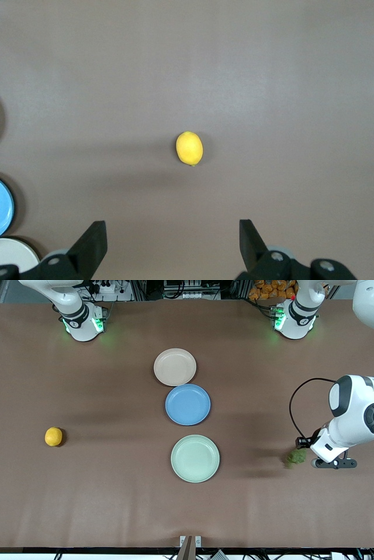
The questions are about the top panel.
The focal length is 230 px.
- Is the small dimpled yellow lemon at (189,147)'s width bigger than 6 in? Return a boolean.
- false
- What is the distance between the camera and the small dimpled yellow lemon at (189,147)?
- 21.6 in
